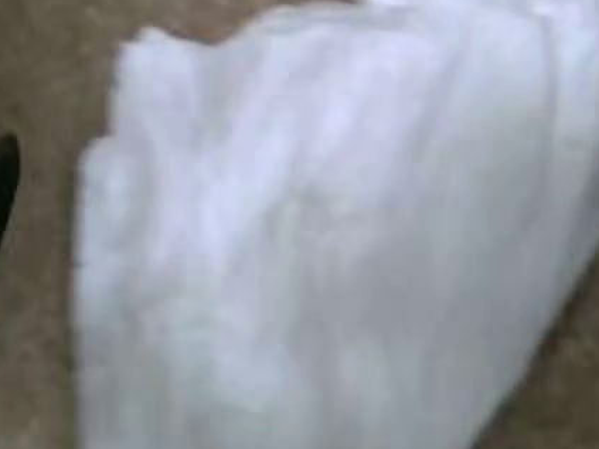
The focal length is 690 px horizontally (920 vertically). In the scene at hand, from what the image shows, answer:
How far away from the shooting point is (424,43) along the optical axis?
0.118m

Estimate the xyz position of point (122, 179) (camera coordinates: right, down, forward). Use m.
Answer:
(-0.033, -0.006, 0.126)

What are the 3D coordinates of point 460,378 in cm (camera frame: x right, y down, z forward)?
(2.7, 1.9, 12.2)

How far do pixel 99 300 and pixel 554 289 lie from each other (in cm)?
8.1

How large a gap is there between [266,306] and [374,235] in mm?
20

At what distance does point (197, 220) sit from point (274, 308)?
18 mm

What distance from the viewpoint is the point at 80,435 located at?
5.29 inches

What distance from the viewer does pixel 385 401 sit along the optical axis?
12.1cm

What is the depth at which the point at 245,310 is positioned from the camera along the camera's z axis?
12.0 centimetres

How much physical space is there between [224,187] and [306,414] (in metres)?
0.032

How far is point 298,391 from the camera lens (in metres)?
0.119

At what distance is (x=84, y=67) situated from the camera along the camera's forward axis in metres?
0.128

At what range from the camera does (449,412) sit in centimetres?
12.3

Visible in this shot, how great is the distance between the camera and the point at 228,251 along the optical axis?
12.0 cm

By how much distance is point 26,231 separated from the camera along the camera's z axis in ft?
0.433

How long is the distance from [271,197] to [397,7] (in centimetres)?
3.4

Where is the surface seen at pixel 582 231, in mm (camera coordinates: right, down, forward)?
(48, 1, 121)

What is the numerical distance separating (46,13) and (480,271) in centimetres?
8.7
